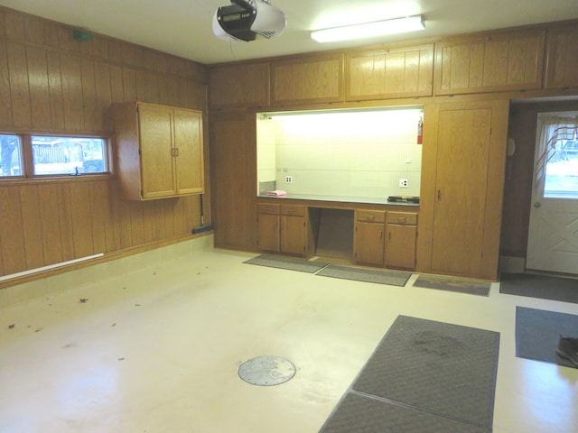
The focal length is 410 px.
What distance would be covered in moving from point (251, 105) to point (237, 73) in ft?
1.72

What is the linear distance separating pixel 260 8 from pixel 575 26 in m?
3.33

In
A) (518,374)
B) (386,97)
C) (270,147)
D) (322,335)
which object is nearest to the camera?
(518,374)

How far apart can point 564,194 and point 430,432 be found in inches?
160

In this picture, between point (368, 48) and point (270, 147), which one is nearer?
point (368, 48)

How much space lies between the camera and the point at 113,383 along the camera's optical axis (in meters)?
2.65

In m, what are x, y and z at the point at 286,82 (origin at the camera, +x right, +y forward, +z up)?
(-0.03, 5.60, 1.85)

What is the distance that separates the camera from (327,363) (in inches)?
114

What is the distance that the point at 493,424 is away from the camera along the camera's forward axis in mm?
2223

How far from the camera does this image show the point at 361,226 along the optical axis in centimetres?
527

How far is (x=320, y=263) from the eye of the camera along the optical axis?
5547 mm

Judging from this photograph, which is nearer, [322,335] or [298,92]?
[322,335]

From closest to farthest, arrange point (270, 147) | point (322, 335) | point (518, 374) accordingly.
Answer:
point (518, 374) → point (322, 335) → point (270, 147)

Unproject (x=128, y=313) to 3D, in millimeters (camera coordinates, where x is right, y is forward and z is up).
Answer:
(-1510, 3820, -915)

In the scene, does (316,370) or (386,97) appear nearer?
(316,370)

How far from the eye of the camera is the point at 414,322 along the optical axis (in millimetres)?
3576

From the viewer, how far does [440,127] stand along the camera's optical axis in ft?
15.6

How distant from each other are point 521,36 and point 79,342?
16.9 feet

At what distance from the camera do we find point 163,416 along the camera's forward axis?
2.32m

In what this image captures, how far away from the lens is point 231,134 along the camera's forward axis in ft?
20.1

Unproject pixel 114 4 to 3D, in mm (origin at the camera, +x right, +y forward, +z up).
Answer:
(-1620, 3758, 1963)

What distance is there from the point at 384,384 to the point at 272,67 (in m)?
4.49

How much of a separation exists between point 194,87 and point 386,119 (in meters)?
2.85
